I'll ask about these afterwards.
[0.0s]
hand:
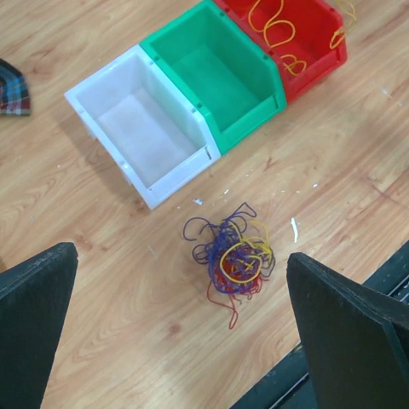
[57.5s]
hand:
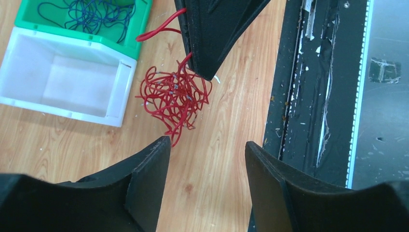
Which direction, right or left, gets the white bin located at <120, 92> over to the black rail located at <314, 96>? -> right
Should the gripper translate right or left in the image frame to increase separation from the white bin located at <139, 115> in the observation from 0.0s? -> right
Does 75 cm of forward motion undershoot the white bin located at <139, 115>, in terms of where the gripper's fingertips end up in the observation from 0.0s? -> no
